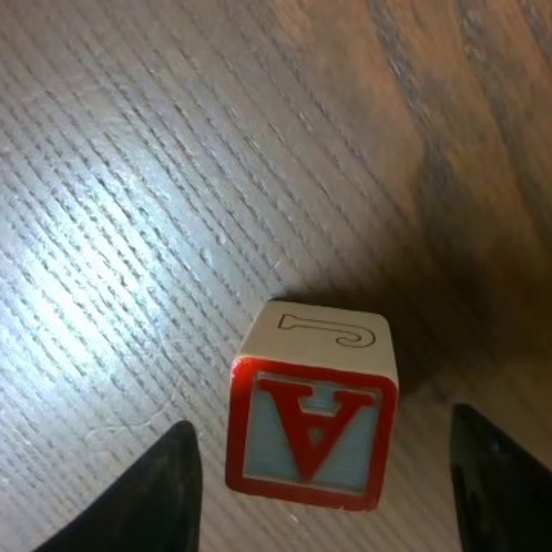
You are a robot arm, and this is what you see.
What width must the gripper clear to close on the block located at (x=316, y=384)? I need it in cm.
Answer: 2.9
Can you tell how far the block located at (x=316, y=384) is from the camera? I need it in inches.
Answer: 3.4
